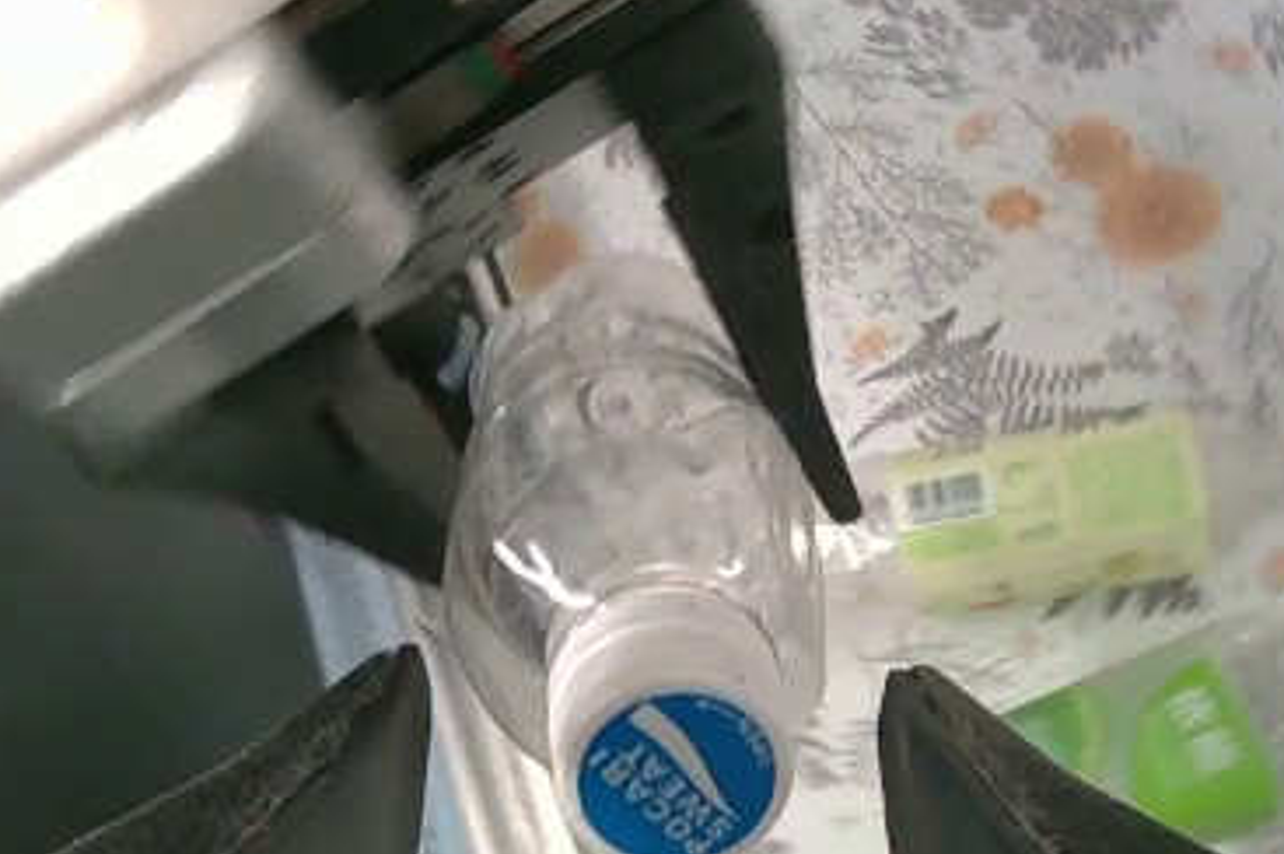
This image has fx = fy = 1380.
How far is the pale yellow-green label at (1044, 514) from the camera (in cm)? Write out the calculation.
Real span ≈ 9.6 cm
Opposite edges: (900, 539), (1204, 488)
Span in the image = √((1204 - 900)² + (539 - 488)²) = 308 px
Depth = focal length · real span / span in the image = 1380 · 9.6 / 308 = 43.0 cm
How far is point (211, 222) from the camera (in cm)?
12.3
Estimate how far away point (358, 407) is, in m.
0.225
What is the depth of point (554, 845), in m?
0.522
